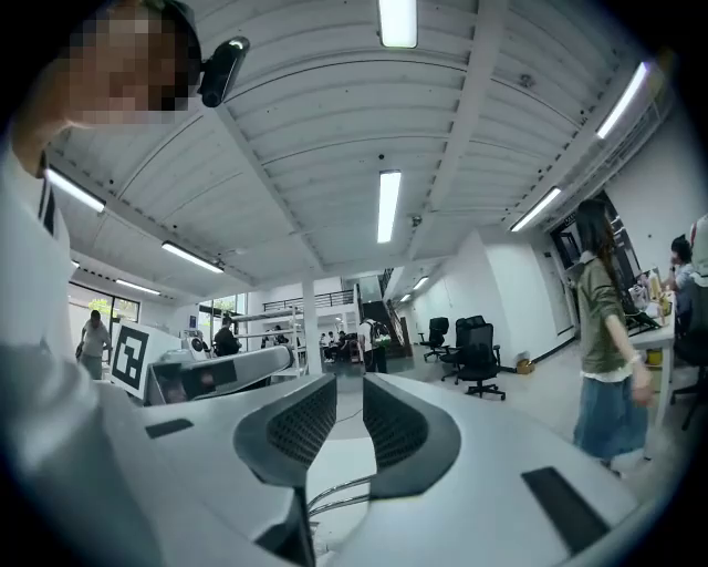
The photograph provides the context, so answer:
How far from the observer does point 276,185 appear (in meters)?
1.699

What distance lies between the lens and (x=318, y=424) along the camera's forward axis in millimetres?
82

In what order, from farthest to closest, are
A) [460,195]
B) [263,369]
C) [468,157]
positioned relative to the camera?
[460,195], [468,157], [263,369]

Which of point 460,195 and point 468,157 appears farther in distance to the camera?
point 460,195

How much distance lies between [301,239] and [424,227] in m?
2.043

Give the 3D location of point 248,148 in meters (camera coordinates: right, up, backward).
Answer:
(-0.975, 1.325, -1.151)

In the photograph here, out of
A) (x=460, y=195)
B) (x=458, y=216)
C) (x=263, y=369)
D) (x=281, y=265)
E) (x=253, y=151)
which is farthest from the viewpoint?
(x=281, y=265)

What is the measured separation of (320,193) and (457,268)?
347.3cm

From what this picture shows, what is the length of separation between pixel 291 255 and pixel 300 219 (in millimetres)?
1004

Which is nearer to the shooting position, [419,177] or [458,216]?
[419,177]

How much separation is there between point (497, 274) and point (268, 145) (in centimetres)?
389.1

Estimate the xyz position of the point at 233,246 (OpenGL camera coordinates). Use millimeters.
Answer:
(-2076, 752, -2552)

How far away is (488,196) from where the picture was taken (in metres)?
2.104

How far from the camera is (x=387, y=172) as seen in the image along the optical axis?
1.337 m

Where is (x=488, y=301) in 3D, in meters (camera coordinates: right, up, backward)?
(2.666, -0.252, -2.705)

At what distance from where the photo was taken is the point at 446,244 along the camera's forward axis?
3450 mm

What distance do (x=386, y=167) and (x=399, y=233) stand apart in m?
1.466

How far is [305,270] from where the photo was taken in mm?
3756

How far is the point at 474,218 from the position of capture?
2622mm

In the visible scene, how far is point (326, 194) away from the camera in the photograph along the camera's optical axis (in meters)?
1.974

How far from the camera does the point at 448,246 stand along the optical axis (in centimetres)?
354.1

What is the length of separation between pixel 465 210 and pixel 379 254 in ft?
6.320
